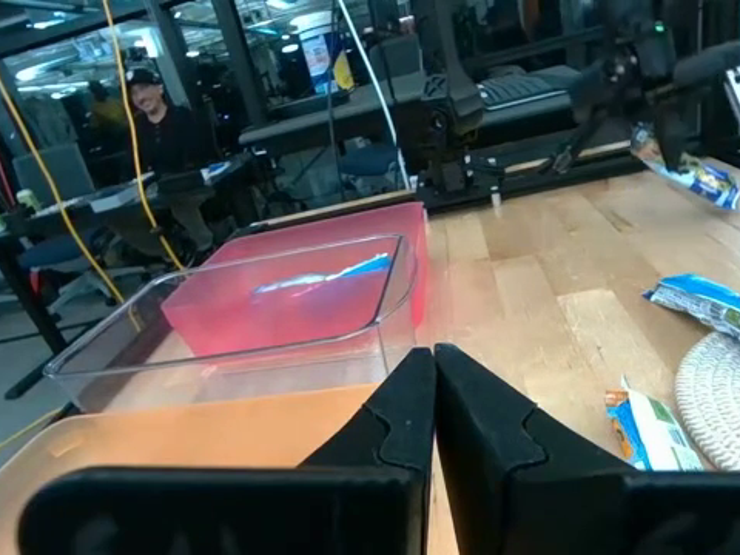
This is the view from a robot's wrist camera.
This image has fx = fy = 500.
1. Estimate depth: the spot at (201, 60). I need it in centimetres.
303.3 cm
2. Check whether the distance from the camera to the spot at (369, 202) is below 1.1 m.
Yes
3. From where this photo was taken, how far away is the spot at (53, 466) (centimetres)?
31.8 cm
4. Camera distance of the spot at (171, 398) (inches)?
13.4 in
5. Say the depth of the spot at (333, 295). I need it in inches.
18.6 in
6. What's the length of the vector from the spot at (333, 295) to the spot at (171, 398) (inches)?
7.0 in
